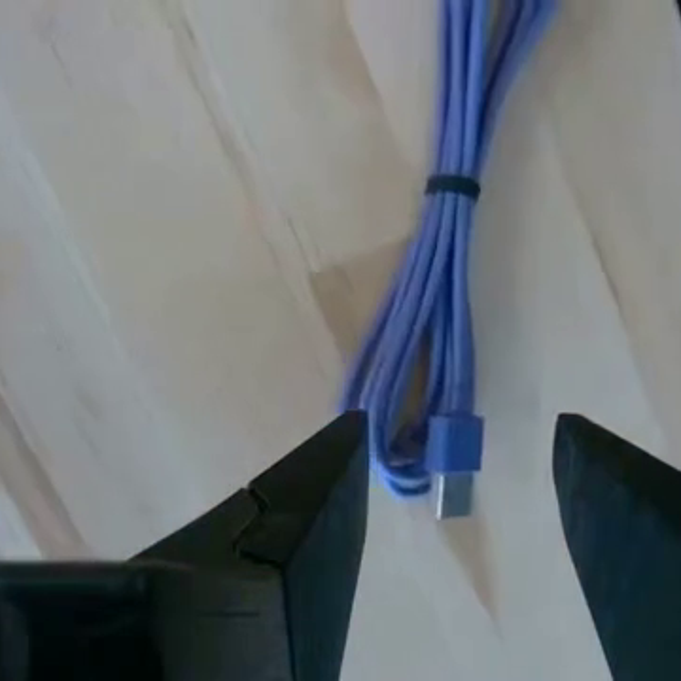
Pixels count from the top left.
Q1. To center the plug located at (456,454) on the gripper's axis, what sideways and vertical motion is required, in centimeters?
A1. right: 0.2 and down: 2.8

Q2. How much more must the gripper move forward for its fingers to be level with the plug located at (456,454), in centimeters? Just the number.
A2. 4.8

